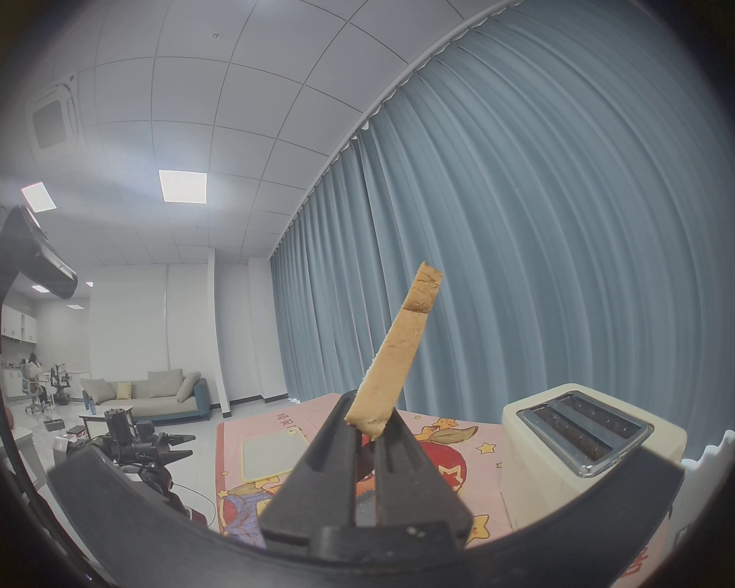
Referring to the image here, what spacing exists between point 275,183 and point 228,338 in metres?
2.828

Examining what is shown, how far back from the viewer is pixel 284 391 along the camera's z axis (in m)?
3.372

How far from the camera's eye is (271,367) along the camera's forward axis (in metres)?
3.387

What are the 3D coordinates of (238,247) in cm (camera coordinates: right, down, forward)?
(-236.8, -84.4, 320.0)

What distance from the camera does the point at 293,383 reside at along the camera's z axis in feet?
10.073

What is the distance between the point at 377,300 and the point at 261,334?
9.840ft

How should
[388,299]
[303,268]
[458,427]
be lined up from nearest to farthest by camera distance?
1. [458,427]
2. [388,299]
3. [303,268]

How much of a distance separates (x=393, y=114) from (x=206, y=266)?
4.045 meters

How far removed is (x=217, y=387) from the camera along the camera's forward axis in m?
2.575

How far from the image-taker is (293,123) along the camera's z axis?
1.373 m

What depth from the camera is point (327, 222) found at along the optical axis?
1984 mm

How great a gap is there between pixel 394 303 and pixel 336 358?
994 millimetres

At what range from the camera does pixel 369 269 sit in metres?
1.480

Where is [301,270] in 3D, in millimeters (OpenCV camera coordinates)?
(-872, -310, 2534)

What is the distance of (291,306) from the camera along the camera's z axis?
113.50 inches

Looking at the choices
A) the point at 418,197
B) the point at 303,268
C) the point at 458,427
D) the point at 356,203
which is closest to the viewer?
the point at 458,427

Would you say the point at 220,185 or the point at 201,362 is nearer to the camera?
the point at 220,185

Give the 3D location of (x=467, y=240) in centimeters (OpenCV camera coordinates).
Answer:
(50.1, -26.8, 92.1)

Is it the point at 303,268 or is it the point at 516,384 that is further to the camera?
the point at 303,268

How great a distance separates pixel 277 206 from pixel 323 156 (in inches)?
41.03

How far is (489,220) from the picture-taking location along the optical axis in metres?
0.833

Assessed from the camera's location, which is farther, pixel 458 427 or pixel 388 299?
pixel 388 299

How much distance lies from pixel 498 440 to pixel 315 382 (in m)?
2.395
